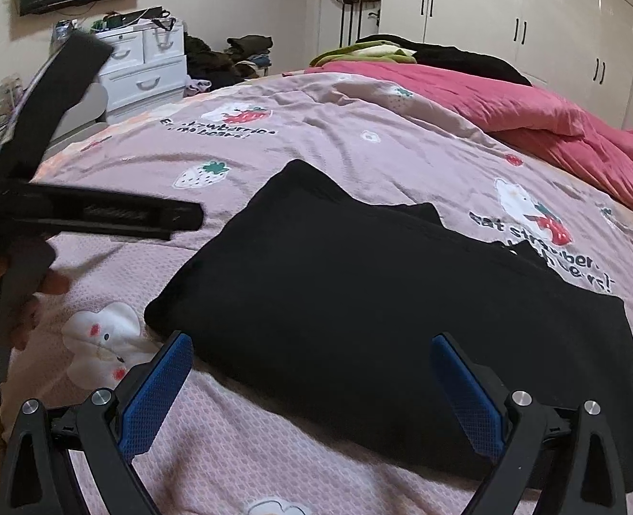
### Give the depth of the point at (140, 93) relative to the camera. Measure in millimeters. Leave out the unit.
1119

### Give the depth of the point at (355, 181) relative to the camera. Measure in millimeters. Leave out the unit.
354

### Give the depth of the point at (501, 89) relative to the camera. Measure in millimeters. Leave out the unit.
605

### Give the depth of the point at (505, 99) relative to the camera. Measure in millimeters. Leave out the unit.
584

